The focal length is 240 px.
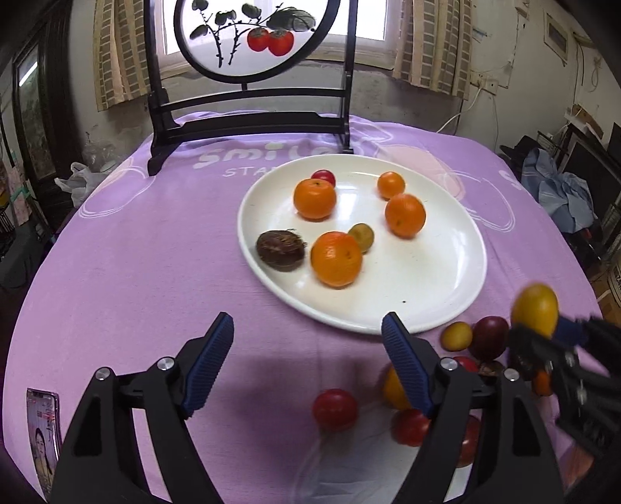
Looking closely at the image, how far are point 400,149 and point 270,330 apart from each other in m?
0.38

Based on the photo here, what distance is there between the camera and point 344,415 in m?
0.12

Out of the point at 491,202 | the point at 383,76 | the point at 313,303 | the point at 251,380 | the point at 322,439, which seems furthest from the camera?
the point at 383,76

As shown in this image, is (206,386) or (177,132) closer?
(206,386)

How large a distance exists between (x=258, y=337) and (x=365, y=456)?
12.1 centimetres

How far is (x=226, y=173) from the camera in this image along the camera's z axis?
314mm

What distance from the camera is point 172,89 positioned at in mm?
743

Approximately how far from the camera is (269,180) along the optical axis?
263mm

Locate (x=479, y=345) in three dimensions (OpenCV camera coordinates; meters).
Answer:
(0.141, 0.073, 0.148)

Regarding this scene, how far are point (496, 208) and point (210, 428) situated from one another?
0.45 m

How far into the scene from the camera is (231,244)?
235 millimetres

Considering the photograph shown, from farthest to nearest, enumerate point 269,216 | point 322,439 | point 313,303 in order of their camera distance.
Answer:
1. point 269,216
2. point 313,303
3. point 322,439

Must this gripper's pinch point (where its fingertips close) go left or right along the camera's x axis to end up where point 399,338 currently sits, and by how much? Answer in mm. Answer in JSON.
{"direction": "right", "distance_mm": 40}

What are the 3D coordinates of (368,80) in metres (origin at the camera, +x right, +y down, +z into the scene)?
(0.257, -0.729, 0.770)

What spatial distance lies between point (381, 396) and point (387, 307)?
7.2 centimetres

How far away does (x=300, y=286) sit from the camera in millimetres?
196

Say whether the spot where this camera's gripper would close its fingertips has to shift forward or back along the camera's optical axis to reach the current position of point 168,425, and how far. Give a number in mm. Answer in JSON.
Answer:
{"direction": "back", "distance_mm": 86}

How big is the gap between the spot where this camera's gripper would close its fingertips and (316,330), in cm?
5.4

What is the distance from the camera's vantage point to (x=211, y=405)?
135 millimetres

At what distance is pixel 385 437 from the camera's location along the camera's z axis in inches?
4.86

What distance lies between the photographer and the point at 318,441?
0.12m

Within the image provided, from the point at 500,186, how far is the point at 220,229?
1.596ft

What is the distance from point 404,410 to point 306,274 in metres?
0.14

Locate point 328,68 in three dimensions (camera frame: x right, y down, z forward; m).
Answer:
(0.087, -0.755, 0.742)

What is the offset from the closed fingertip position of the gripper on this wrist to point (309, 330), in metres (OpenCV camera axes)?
(0.002, 0.023, 0.049)

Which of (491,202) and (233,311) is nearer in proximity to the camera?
(233,311)

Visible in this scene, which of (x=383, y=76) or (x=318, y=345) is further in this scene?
(x=383, y=76)
